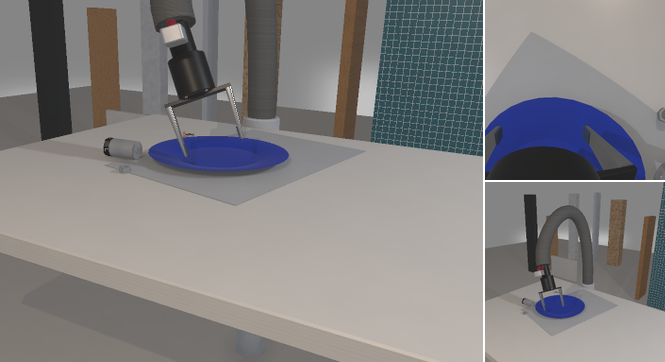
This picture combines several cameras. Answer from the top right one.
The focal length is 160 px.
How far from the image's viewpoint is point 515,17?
24.6 centimetres

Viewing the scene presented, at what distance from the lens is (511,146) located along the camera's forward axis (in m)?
0.197

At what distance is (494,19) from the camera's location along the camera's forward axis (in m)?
0.255

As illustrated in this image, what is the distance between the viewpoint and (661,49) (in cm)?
19.8

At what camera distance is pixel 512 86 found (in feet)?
0.721

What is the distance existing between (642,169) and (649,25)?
19.6 centimetres

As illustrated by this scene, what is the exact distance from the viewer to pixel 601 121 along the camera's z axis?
0.180 metres

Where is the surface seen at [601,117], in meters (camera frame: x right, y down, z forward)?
(0.032, 0.031, 0.180)

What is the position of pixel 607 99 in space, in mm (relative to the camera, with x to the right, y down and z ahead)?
(42, 12, 196)

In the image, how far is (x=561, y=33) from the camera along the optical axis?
225 millimetres

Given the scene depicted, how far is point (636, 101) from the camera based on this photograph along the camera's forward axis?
190mm

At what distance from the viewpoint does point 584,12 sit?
226 millimetres

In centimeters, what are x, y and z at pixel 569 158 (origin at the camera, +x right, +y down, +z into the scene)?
(-0.2, 2.9, 6.3)

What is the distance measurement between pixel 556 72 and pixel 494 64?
11.1cm
